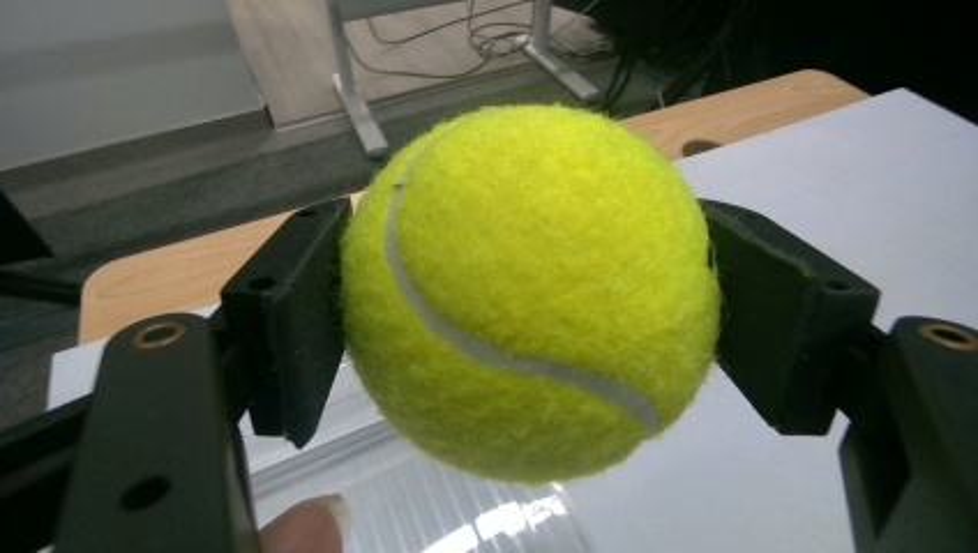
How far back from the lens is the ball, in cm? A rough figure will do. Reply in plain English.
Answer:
It's about 8 cm away.
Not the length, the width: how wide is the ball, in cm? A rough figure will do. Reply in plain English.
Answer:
7 cm wide.
